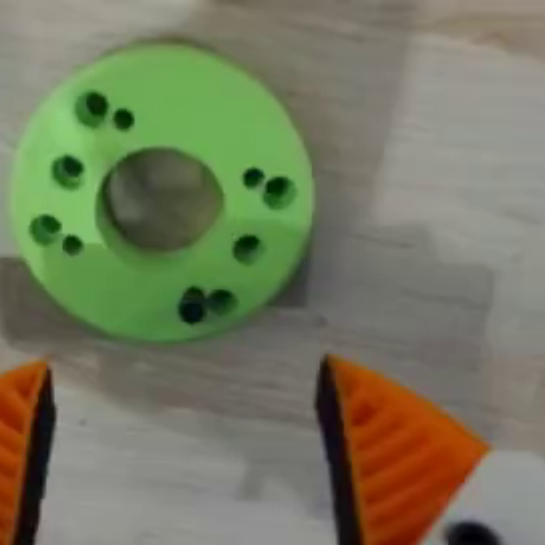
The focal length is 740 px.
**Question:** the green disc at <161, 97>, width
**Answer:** about 86 mm

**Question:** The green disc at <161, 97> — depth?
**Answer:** about 200 mm

